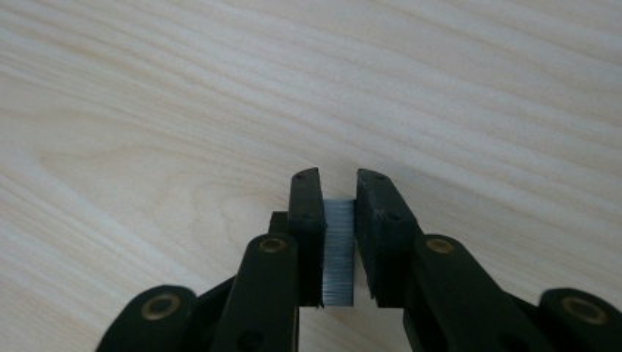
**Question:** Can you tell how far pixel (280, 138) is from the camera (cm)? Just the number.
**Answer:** 13

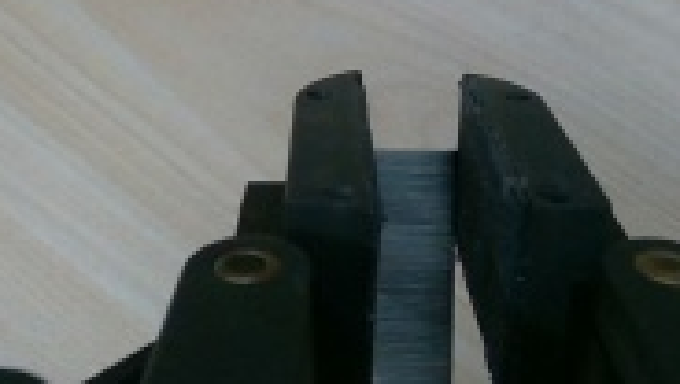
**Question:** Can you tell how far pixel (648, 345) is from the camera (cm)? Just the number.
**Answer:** 6

